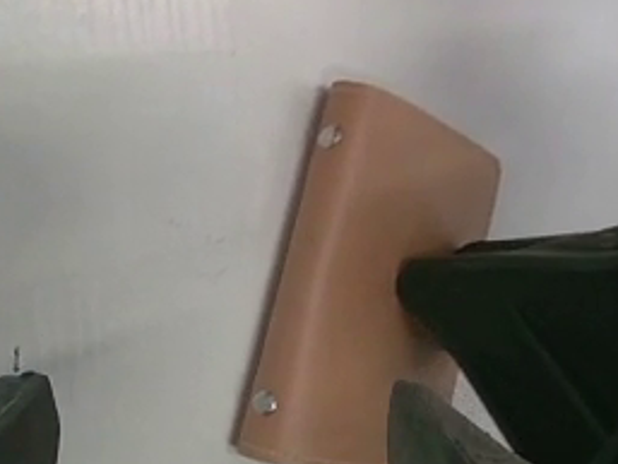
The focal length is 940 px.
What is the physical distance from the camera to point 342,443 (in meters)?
0.263

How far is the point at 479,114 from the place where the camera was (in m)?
0.315

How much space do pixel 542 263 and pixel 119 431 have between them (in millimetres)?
114

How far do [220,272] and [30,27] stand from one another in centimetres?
7.9

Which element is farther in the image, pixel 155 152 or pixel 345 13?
pixel 345 13

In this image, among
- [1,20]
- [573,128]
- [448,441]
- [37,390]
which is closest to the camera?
[448,441]

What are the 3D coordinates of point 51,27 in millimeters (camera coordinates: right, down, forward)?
(-56, -44, 202)

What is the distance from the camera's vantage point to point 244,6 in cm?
23.9

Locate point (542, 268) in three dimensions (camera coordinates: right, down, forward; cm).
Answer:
(5.8, 0.9, 24.1)

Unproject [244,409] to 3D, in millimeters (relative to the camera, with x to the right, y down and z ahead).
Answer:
(-18, 49, 256)

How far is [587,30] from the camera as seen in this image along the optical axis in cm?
35.6

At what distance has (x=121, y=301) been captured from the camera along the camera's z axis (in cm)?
22.2

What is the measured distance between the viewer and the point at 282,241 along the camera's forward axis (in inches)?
10.16

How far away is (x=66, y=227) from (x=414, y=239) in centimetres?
10.7

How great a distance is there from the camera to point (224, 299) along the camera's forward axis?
246 mm

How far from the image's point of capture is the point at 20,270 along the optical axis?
0.663 ft

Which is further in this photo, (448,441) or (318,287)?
(318,287)

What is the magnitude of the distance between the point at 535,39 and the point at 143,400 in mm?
190

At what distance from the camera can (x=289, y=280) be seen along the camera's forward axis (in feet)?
0.833

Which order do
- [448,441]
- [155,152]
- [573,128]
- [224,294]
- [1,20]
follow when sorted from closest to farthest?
[448,441], [1,20], [155,152], [224,294], [573,128]

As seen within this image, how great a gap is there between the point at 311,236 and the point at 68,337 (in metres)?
0.073

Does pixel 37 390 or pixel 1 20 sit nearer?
pixel 37 390
